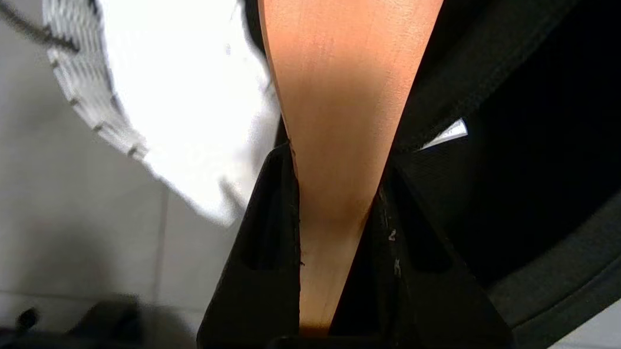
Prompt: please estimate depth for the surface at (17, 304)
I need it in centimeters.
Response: 67.4 centimeters

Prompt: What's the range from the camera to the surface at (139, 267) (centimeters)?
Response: 67.4 centimeters

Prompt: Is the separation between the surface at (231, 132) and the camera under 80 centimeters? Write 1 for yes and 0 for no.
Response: 1

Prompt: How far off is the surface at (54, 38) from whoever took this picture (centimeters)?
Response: 36.1 centimeters

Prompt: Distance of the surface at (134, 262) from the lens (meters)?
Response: 0.674 meters

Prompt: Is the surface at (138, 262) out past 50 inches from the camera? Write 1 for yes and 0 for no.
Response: 0

